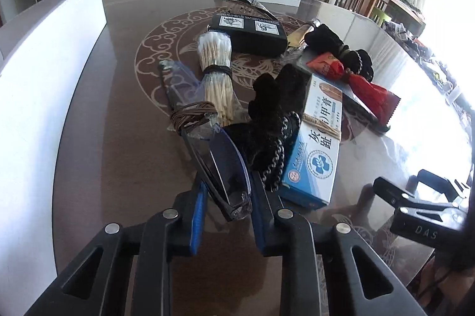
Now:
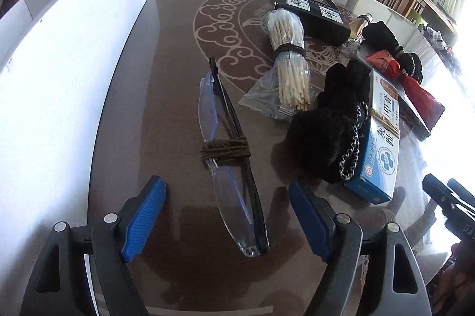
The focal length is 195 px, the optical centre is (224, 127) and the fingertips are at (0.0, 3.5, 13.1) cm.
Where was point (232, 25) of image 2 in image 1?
[169, 54]
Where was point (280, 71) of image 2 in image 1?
[203, 93]
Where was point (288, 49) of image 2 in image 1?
[212, 70]
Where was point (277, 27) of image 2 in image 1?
[205, 50]
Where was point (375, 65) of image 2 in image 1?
[316, 70]
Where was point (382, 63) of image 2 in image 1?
[323, 66]
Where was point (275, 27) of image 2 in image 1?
[203, 50]
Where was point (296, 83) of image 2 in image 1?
[217, 102]
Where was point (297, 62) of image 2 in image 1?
[219, 81]
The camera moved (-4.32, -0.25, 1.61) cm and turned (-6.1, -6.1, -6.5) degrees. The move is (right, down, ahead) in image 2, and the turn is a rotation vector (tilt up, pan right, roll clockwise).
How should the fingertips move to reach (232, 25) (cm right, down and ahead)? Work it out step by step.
Same point in image 1: (169, 54)
Lens distortion: too large to triangulate
Estimated depth ~ 21.3 cm
Right of the camera ~ 0.9 cm
Down from the camera ~ -12.4 cm
From the fingertips = (right, down, depth) - fingertips = (0.9, -12.4, 21.3) - (0.0, 3.5, 13.1) = (0.9, -15.9, 8.2) cm
Would closing now pinch that exact spot? no
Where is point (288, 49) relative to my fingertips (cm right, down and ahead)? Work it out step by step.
Same point in image 1: (212, 70)
Lens distortion: too large to triangulate
Estimated depth ~ 15.4 cm
Right of the camera ~ 5.6 cm
Down from the camera ~ -6.9 cm
From the fingertips = (right, down, depth) - fingertips = (5.6, -6.9, 15.4) - (0.0, 3.5, 13.1) = (5.6, -10.4, 2.3) cm
Would closing now pinch that exact spot? no
